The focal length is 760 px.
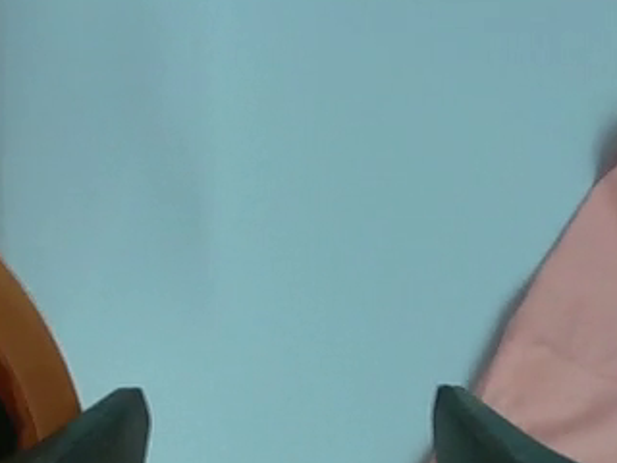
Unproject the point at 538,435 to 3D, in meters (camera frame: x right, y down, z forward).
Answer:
(0.114, 0.101, 0.367)

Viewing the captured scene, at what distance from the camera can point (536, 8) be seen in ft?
1.24

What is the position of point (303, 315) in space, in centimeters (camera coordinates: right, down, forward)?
(-0.2, 3.7, 32.8)

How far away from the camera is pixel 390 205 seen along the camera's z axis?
34.6 centimetres

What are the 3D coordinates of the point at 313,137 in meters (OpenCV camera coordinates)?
(0.002, -0.040, 0.334)

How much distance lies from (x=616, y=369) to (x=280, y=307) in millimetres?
187

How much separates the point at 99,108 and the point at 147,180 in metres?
0.03

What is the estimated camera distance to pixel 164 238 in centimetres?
30.8

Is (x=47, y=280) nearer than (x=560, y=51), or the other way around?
(x=47, y=280)

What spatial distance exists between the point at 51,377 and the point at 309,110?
22.7cm

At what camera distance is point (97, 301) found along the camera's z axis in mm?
297

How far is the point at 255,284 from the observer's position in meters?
0.32

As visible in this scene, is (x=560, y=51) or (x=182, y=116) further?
(x=560, y=51)

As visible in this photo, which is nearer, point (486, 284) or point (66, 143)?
point (66, 143)

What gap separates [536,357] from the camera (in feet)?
1.21

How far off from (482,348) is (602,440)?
3.47 inches

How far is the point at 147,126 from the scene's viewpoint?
0.31 metres

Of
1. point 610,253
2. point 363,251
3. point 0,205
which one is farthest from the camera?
point 610,253

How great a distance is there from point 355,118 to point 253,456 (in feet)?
0.51

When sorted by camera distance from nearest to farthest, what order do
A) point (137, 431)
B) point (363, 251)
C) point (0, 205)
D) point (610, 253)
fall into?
point (137, 431)
point (0, 205)
point (363, 251)
point (610, 253)

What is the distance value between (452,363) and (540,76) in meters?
0.15

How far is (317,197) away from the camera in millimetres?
333

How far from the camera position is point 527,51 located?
1.234 feet
